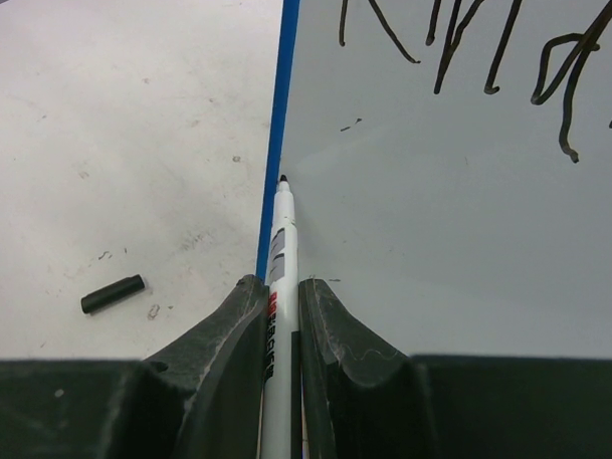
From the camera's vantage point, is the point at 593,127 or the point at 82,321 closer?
the point at 593,127

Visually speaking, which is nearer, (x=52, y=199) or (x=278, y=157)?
(x=278, y=157)

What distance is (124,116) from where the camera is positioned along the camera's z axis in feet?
1.287

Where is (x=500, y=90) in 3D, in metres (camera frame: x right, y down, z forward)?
(0.062, -0.044, 0.141)

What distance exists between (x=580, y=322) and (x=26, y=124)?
43.9cm

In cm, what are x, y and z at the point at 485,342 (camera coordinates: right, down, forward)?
(8.5, 5.4, 20.8)

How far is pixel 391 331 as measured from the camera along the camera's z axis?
0.226 m

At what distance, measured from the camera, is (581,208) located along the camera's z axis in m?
0.153

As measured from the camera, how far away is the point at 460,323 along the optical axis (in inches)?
8.11

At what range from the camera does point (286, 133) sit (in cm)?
17.9

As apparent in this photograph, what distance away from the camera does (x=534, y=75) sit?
13.5cm

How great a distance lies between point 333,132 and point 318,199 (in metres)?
0.034

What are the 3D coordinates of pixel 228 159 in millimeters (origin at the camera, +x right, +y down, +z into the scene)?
(-66, -59, 368)

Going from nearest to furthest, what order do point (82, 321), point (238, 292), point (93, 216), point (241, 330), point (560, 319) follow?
point (241, 330)
point (238, 292)
point (560, 319)
point (82, 321)
point (93, 216)

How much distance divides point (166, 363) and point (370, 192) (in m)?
0.126

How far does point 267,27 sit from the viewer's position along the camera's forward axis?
467 mm

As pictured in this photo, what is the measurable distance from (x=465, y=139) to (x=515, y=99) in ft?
0.065

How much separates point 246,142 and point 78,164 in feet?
0.468

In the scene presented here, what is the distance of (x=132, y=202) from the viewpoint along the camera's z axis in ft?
1.122

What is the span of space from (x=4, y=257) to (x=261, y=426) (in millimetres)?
302

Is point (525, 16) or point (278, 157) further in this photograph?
point (278, 157)

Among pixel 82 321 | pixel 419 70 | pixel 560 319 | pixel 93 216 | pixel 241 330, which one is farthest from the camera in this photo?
pixel 93 216

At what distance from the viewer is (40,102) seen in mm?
398
